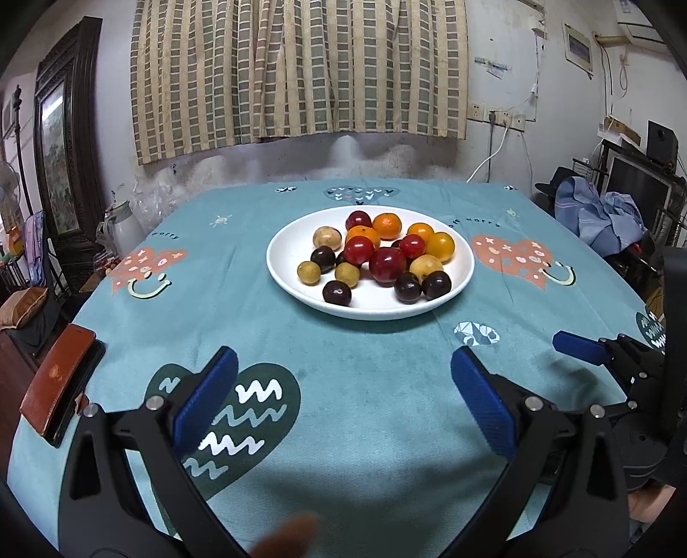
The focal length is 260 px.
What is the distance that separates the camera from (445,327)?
0.795 feet

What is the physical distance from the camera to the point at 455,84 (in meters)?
0.75

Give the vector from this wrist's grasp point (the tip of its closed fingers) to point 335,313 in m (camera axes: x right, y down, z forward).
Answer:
(-0.006, 0.002, 0.104)

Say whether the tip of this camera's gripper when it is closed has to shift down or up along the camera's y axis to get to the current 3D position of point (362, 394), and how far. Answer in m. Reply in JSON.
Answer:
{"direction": "down", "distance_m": 0.060}

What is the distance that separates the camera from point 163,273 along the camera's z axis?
319 millimetres

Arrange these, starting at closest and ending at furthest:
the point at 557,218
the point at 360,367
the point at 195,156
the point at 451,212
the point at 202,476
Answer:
the point at 202,476 → the point at 360,367 → the point at 451,212 → the point at 557,218 → the point at 195,156

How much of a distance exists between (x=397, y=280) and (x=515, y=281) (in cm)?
16.9

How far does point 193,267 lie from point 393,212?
0.30 metres

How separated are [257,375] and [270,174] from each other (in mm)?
1030

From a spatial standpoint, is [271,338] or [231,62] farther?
[231,62]

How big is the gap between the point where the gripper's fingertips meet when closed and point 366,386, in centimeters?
8.7

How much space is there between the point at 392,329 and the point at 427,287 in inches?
2.12

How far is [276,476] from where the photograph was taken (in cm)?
13.3

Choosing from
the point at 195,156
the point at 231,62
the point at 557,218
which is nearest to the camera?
the point at 231,62

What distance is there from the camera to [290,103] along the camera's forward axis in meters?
0.76

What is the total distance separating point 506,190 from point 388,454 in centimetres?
68.6

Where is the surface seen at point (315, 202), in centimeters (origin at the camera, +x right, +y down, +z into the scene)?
(-5.6, -14.0, 51.2)

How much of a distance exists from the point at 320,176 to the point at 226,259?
0.83 meters

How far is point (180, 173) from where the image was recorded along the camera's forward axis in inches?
39.66

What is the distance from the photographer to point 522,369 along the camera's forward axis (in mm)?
190

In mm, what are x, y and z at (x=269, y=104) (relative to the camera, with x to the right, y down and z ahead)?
(-262, -599, 774)

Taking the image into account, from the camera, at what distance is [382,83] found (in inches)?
30.70

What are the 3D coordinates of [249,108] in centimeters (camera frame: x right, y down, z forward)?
(-33.1, -57.8, 75.8)

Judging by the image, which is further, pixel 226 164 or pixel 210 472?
pixel 226 164

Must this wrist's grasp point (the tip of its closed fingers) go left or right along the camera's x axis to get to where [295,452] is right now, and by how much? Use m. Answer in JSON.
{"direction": "left", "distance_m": 0.033}

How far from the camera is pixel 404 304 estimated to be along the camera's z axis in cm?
26.7
